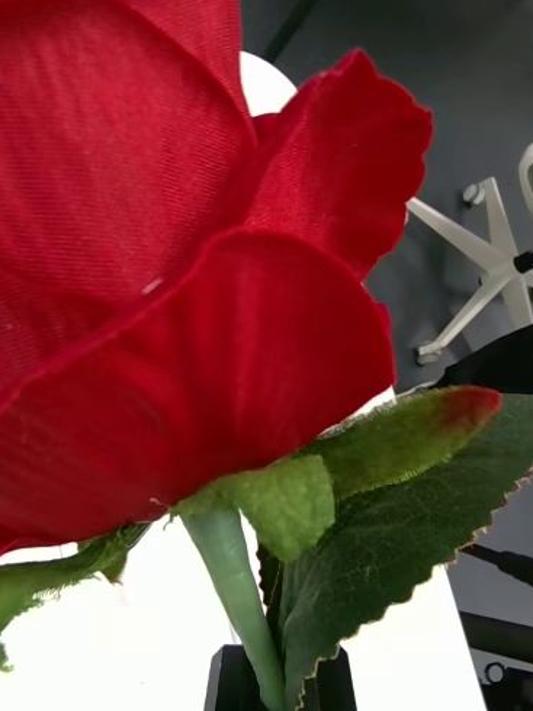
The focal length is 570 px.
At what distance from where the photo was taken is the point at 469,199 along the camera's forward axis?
1745 mm

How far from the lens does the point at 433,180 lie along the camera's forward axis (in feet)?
5.66

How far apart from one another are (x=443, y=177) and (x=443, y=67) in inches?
17.79

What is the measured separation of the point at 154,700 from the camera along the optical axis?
0.844 feet

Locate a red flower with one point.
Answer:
[145,244]

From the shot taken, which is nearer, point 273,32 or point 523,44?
point 273,32

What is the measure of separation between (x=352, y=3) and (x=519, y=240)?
89.7 centimetres

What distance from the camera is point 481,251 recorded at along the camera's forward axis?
1530 mm

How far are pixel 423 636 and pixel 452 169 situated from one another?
167.9 cm

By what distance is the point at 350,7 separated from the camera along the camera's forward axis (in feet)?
5.74

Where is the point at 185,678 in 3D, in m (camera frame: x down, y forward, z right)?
(0.156, 0.268, -0.039)

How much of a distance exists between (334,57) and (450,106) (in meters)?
0.47

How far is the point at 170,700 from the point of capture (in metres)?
0.26

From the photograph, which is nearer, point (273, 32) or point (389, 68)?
point (273, 32)

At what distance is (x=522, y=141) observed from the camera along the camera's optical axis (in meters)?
2.05

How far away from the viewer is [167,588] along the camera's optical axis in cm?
27.5

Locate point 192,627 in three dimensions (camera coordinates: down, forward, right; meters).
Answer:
(0.135, 0.276, -0.037)

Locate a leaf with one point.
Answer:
(405, 520)
